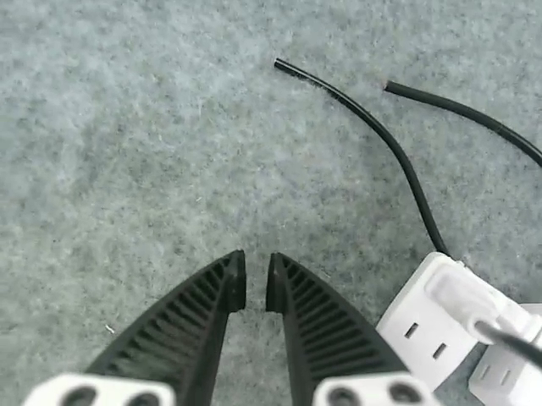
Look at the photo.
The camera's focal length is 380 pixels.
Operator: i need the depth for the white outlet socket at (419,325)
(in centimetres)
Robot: Around 15.6 centimeters.
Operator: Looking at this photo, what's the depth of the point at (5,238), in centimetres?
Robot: Around 14.9 centimeters.
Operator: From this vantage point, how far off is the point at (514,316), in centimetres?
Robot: Around 15.5 centimeters.
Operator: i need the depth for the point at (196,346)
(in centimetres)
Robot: Around 8.7 centimeters.
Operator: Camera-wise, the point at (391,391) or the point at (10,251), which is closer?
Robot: The point at (391,391).
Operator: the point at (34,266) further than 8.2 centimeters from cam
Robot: Yep.
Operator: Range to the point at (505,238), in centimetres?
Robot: Around 18.6 centimeters.
